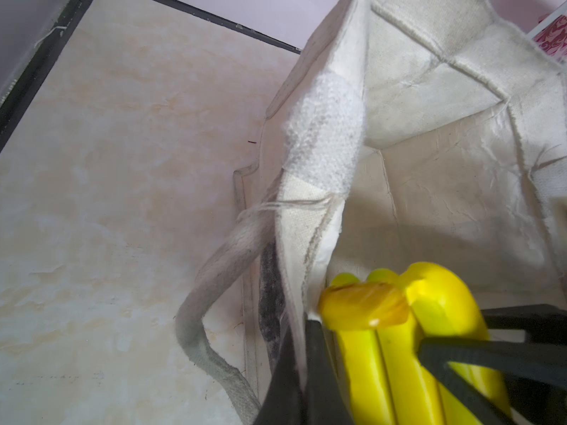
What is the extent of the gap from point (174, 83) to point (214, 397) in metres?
0.406

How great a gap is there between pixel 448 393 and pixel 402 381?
2.2 centimetres

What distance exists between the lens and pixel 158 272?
0.290 m

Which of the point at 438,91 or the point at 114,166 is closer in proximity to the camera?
the point at 438,91

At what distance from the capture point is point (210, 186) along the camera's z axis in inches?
13.46

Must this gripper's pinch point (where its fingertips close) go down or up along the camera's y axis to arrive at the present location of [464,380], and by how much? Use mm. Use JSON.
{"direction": "down", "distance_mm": 21}

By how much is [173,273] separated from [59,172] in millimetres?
175

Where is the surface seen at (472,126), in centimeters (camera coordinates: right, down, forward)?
(18.0, -7.6, 20.9)

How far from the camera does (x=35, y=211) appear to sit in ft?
0.913

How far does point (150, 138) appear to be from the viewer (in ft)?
1.117

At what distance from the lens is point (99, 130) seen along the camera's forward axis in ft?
1.067

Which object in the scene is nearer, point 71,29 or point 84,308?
point 84,308

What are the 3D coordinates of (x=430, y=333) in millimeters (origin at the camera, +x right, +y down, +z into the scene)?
(67, 51, 105)

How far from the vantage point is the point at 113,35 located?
37.8 centimetres

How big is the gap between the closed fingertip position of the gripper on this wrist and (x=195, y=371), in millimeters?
230

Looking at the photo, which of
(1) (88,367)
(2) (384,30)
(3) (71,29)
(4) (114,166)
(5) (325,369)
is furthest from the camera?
(3) (71,29)

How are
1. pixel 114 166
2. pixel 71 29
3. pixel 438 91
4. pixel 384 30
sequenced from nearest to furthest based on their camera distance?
pixel 384 30 → pixel 438 91 → pixel 114 166 → pixel 71 29

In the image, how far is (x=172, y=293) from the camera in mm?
287

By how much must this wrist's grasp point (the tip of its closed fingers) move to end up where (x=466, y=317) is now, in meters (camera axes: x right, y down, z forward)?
(0.077, -0.002, 0.007)

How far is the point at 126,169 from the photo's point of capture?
12.53 inches

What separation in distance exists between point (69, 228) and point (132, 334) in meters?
0.131

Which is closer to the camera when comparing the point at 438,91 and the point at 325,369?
the point at 325,369

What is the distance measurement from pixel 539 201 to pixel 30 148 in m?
0.530

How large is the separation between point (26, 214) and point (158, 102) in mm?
200

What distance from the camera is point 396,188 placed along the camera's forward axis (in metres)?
0.295

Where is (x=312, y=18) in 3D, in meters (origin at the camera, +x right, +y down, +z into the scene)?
(0.058, -0.365, 0.458)

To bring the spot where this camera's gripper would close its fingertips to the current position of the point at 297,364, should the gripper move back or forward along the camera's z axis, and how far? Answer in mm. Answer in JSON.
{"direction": "back", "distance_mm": 25}
